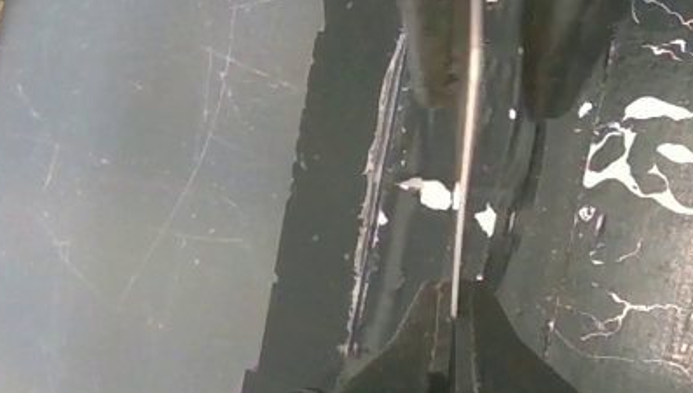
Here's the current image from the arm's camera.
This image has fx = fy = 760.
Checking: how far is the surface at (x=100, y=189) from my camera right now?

50.2 cm

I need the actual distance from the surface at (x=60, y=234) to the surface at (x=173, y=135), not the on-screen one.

12.8 cm

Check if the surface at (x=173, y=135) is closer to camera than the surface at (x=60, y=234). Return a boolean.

true

